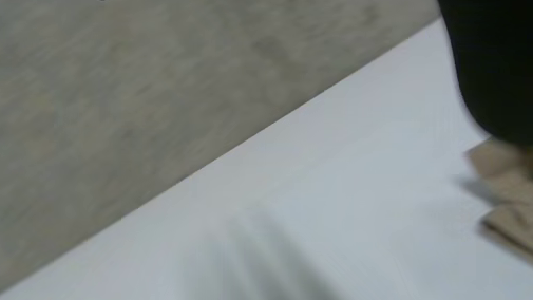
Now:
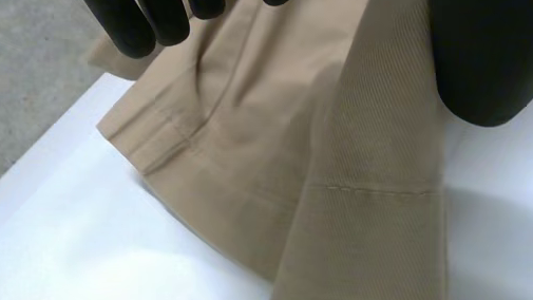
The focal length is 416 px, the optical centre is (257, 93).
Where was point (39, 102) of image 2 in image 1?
[187, 149]
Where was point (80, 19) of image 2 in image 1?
[244, 82]
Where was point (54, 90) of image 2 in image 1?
[202, 141]
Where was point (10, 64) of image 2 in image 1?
[174, 109]
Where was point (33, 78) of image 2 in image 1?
[189, 126]
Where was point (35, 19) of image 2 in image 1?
[207, 74]
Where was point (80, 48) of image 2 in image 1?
[236, 108]
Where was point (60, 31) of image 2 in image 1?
[224, 89]
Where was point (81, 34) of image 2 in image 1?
[241, 95]
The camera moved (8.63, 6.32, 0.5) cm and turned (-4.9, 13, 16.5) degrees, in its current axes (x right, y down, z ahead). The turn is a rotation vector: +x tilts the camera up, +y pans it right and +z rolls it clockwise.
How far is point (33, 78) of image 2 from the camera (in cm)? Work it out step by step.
In image 1: (189, 126)
Lens distortion: small
Without the rotation = (189, 126) rotated by (4.9, -13, -16.5) degrees = (97, 125)
Shift in x = 97 - 33 = 64 px
Pixels from centre = 97 - 257 = -160 px
Depth = (focal length * move right - pixels from centre * move ahead) / shift = (416 * 8.63 - (-160) * 0.5) / 64 = (3590.08 - (-80)) / 64 = 3670.08 / 64 = 57.3 cm
